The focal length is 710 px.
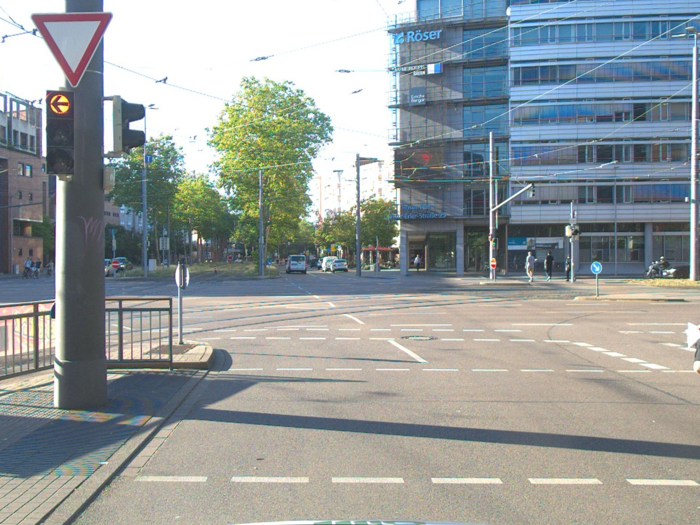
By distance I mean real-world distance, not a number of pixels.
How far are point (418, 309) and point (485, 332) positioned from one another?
657cm

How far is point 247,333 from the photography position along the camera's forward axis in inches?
590

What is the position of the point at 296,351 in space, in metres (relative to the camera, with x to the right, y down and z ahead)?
(-0.90, 1.43, 11.92)

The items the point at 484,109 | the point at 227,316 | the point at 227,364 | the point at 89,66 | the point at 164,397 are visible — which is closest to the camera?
the point at 89,66

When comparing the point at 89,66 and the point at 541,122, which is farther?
the point at 541,122

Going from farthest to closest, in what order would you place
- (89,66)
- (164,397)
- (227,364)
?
1. (227,364)
2. (164,397)
3. (89,66)

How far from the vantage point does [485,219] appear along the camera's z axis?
62.9 m

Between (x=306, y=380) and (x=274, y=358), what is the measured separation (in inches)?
80.9

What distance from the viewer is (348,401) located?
25.6 feet

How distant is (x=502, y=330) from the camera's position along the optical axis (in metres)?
15.6

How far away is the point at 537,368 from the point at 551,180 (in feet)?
173

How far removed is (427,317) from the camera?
735 inches

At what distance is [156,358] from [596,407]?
5934 mm

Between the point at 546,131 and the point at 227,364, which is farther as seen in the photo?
the point at 546,131

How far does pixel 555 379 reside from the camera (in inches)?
375

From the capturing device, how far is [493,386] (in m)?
8.77

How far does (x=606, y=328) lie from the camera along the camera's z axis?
1633cm

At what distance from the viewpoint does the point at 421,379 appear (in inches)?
361

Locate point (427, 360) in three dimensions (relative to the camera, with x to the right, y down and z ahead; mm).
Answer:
(1207, 1459, 11032)

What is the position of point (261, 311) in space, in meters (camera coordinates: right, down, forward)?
(-2.70, 1.42, 21.40)

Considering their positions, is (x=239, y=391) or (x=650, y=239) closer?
(x=239, y=391)

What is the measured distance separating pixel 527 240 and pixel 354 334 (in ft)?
166

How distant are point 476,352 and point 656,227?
5469 centimetres
